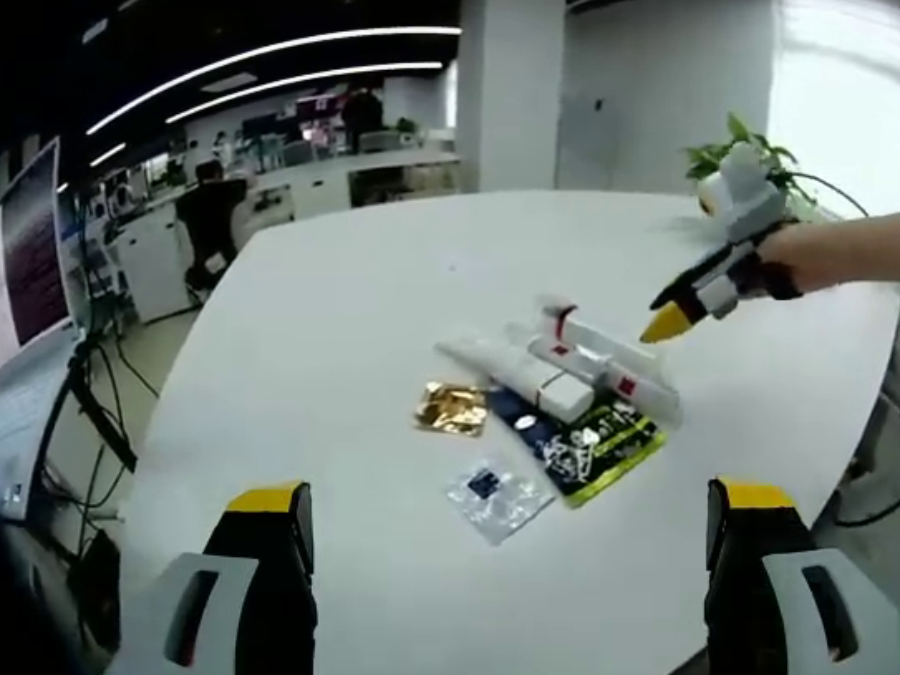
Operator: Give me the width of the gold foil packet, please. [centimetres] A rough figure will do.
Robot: 7 centimetres
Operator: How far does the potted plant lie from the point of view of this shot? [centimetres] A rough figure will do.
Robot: 73 centimetres
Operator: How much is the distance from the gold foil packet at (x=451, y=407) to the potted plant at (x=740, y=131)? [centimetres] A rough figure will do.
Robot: 110 centimetres
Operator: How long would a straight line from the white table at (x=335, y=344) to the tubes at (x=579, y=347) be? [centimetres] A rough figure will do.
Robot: 29 centimetres
